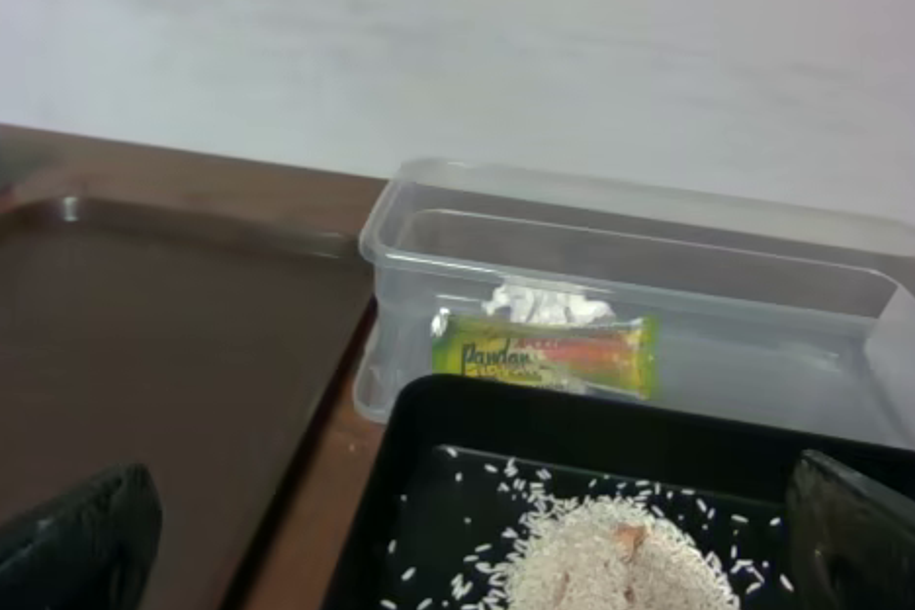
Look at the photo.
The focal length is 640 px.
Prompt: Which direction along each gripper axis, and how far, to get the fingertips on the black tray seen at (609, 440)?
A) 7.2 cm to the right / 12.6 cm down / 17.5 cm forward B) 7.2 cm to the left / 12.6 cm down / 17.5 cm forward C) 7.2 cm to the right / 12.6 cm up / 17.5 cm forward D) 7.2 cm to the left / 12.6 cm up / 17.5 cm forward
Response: A

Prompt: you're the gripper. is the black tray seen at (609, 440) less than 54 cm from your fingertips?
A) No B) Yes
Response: B

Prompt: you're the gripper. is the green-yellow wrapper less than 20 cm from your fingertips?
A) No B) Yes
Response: A

